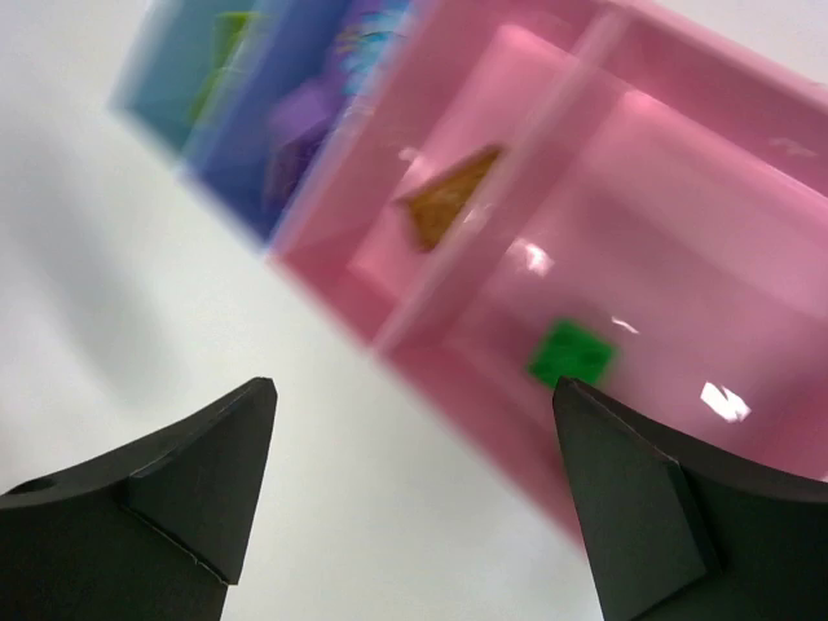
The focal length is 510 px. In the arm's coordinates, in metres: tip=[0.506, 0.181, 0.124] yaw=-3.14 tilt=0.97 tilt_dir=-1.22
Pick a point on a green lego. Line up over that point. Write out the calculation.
Green lego: at (571, 352)
Where the gripper would land: (525, 364)
Error right in the image ≈ 0.026 m
Error up in the image ≈ 0.007 m
Image right, in the arm's axes = (cos(yaw), sin(yaw)) = (cos(-3.14), sin(-3.14)) = (-1.000, -0.002)
Image up, in the arm's axes = (-sin(yaw), cos(yaw)) = (0.002, -1.000)
Move = error right · image right + error up · image up = 0.026 · (-1.000, -0.002) + 0.007 · (0.002, -1.000) = (-0.026, -0.007) m
Target = tip + move = (0.506, 0.181) + (-0.026, -0.007) = (0.480, 0.174) m
Length of the move = √((-0.026)² + (-0.007)²) = 0.027 m
Lined up before moving (within 0.02 m)? 0.027 ≥ 0.02, so no
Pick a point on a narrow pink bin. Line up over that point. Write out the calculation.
Narrow pink bin: at (475, 70)
Where the gripper would land: (525, 364)
Error right in the image ≈ -0.019 m
Error up in the image ≈ 0.151 m
Image right, in the arm's axes = (cos(yaw), sin(yaw)) = (cos(-3.14), sin(-3.14)) = (-1.000, -0.002)
Image up, in the arm's axes = (-sin(yaw), cos(yaw)) = (0.002, -1.000)
Move = error right · image right + error up · image up = -0.019 · (-1.000, -0.002) + 0.151 · (0.002, -1.000) = (0.019, -0.151) m
Target = tip + move = (0.506, 0.181) + (0.019, -0.151) = (0.525, 0.030) m
Length of the move = √(0.019² + (-0.151)²) = 0.152 m
Lined up before moving (within 0.02 m)? 0.152 ≥ 0.02, so no
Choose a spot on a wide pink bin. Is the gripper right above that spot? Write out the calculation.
Wide pink bin: at (651, 212)
Where the gripper would land: (525, 364)
Error right in the image ≈ 0.061 m
Error up in the image ≈ 0.073 m
Image right, in the arm's axes = (cos(yaw), sin(yaw)) = (cos(-3.14), sin(-3.14)) = (-1.000, -0.002)
Image up, in the arm's axes = (-sin(yaw), cos(yaw)) = (0.002, -1.000)
Move = error right · image right + error up · image up = 0.061 · (-1.000, -0.002) + 0.073 · (0.002, -1.000) = (-0.061, -0.073) m
Target = tip + move = (0.506, 0.181) + (-0.061, -0.073) = (0.445, 0.108) m
Length of the move = √((-0.061)² + (-0.073)²) = 0.095 m
Lined up (within 0.02 m)? 0.095 ≥ 0.02, so no
